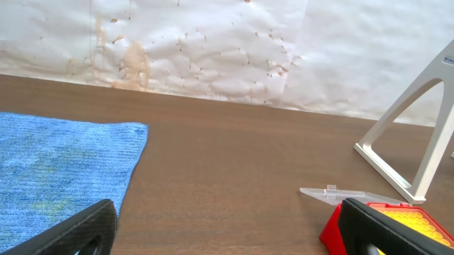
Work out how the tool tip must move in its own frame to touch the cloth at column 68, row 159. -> Left: 23.9 centimetres / down: 11.6 centimetres / forward: 19.5 centimetres.
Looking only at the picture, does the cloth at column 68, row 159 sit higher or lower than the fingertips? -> Higher.
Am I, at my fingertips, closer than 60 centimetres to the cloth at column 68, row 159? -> Yes.
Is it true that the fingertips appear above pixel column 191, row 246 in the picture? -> Yes.
